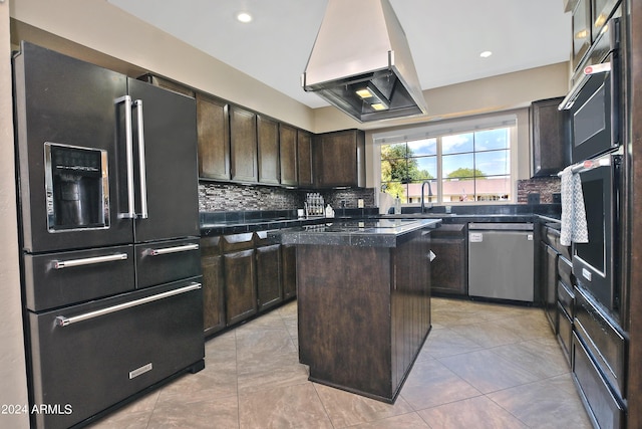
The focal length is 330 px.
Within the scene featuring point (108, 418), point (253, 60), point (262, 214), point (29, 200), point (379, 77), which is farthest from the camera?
point (262, 214)

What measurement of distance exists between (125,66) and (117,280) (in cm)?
171

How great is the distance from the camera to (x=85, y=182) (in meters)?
1.75

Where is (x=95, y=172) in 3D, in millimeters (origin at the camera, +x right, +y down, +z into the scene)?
(-1178, -220, 1739)

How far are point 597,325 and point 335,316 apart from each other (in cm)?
123

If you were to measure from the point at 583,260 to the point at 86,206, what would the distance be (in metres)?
2.51

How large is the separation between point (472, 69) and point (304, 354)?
3439 millimetres

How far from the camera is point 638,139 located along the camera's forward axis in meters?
1.12

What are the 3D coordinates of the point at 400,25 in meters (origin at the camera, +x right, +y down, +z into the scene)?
(0.59, -1.39, 2.46)

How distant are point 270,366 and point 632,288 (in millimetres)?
1994

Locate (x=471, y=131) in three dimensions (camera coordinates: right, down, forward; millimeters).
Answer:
(1959, -1081, 4316)

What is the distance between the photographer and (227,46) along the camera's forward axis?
3025 millimetres

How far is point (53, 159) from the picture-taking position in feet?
5.17

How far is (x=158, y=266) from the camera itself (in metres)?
2.01

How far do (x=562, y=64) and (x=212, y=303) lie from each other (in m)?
4.24

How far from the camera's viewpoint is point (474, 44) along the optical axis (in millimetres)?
3102

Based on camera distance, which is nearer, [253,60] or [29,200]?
[29,200]

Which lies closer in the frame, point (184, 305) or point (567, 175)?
point (567, 175)

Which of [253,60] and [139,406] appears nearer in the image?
[139,406]

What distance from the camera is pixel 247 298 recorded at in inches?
122

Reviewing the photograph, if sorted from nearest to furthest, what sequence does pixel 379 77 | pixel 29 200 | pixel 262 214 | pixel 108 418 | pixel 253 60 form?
pixel 29 200 < pixel 108 418 < pixel 379 77 < pixel 253 60 < pixel 262 214

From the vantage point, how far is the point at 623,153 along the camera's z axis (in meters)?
1.18

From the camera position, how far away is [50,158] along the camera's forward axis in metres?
1.56
